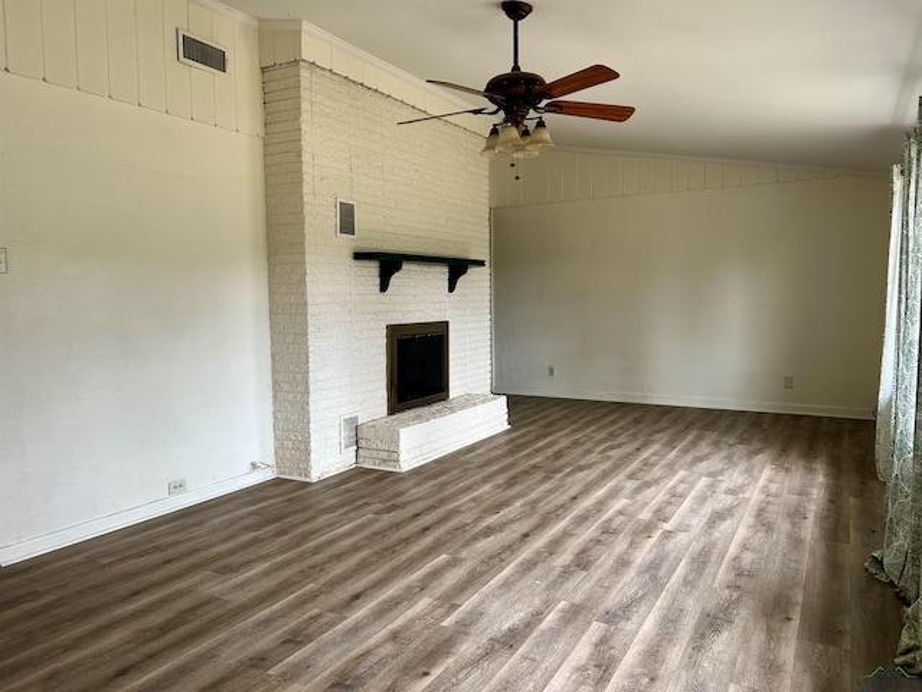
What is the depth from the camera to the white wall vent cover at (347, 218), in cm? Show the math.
Edge pixels: (346, 200), (346, 236)
Physical span parallel to the image plane ~ 27.3 cm
Span in the image = 236 - 200 = 36 px
Focal length ~ 650 px
Depth = focal length * physical span / span in the image = 650 * 27.3 / 36 = 492.9 cm
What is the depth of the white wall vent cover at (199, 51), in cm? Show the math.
Edge pixels: (177, 44), (227, 66)
Physical span parallel to the image plane ~ 35.3 cm
Span in the image = sqrt((227 - 177)**2 + (66 - 44)**2) = 55 px
Depth = focal length * physical span / span in the image = 650 * 35.3 / 55 = 417.2 cm
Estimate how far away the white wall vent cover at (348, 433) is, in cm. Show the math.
Edge pixels: (350, 415), (349, 450)
Physical span parallel to the image plane ~ 27.7 cm
Span in the image = sqrt((350 - 349)**2 + (450 - 415)**2) = 35 px
Depth = focal length * physical span / span in the image = 650 * 27.7 / 35 = 514.4 cm
